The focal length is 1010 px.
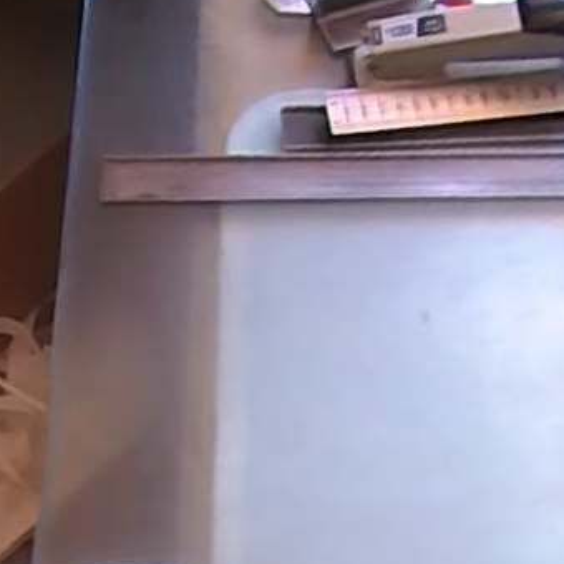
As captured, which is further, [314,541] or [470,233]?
[470,233]

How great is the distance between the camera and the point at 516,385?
1.808 ft

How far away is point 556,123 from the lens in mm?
620

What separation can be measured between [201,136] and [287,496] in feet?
0.717

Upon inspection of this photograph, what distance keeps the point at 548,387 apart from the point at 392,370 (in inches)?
3.22

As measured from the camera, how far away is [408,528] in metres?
0.509

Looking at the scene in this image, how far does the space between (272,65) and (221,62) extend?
0.034 m

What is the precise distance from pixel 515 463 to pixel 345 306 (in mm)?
119

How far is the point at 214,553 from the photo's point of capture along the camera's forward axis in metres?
0.492

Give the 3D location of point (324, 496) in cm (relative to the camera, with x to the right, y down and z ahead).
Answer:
(2.1, 10.8, 50.8)

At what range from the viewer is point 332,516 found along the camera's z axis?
504 mm

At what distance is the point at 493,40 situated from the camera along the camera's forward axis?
0.606 meters

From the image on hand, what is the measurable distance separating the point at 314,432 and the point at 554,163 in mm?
217

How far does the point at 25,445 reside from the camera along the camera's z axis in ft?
3.291

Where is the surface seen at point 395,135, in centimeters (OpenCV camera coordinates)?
(6.3, -8.3, 60.2)

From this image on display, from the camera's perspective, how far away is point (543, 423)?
1.786 feet

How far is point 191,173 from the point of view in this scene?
1.893 ft

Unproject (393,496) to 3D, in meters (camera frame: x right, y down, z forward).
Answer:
(0.056, 0.109, 0.515)

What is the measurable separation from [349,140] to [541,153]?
111 mm
